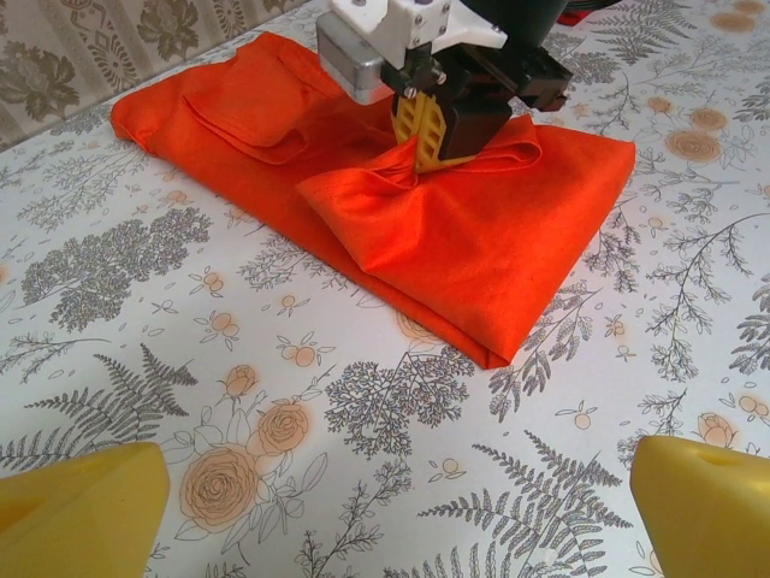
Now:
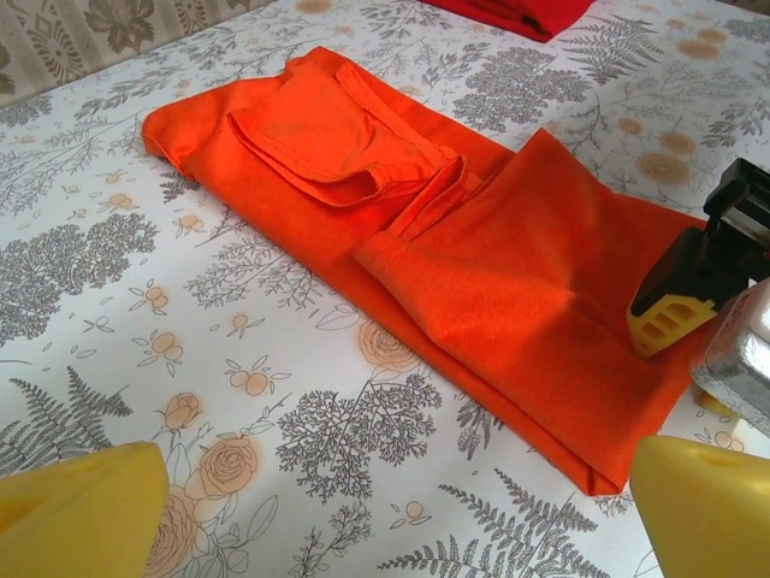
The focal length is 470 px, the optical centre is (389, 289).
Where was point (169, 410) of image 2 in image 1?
[229, 380]
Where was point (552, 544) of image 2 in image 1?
[579, 497]
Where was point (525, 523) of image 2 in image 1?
[553, 478]
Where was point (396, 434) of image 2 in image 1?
[432, 399]
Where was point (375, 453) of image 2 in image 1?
[414, 416]
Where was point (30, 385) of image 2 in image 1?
[111, 360]
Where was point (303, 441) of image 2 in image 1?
[349, 406]
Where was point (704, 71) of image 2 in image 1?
[739, 44]
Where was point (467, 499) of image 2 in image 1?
[499, 456]
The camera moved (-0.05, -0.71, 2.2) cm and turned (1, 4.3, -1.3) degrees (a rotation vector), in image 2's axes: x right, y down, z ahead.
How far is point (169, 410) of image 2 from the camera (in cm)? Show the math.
Same point in image 1: (229, 380)
Lens distortion: small
Corrected for the turn = (229, 380) rotated by (-1, -4.3, 1.3) degrees = (186, 387)
Parallax in y = 387 - 410 = -23 px
Pixels from centre = 387 - 289 = 98 px
Depth = (focal length · move down - pixels from centre · move ahead) / parallax = (470 · (-0.71) - 98 · 2.2) / (-23) = (-333.7 - 215.6) / (-23) = -549.3 / (-23) = 23.9 cm
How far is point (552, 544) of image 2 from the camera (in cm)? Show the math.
Same point in image 1: (579, 497)
Lens distortion: small
Corrected for the turn = (579, 497) rotated by (-1, -4.3, 1.3) degrees = (536, 505)
Parallax in y = 505 - 544 = -39 px
Pixels from centre = 505 - 289 = 216 px
Depth = (focal length · move down - pixels from centre · move ahead) / parallax = (470 · (-0.71) - 216 · 2.2) / (-39) = (-333.7 - 475.2) / (-39) = -808.9 / (-39) = 20.7 cm
